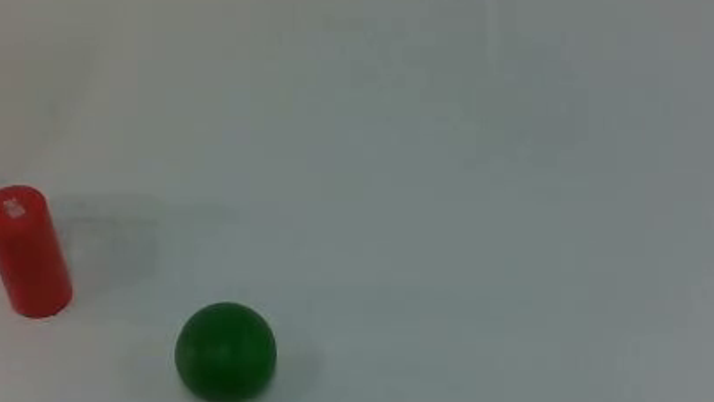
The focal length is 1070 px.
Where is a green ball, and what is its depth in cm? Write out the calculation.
Position in the image: (226, 346)
Endpoints: (175, 353), (275, 353)
Size in the image = 275 - 175 = 100 px
True size ≈ 4.3 cm
Depth = focal length × true size / size in the image = 1070 × 4.3 / 100 = 46.0 cm
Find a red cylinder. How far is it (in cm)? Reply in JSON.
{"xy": [14, 219], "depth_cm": 46.1}
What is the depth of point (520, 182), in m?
0.564
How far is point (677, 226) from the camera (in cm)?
54.3
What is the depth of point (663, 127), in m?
0.592
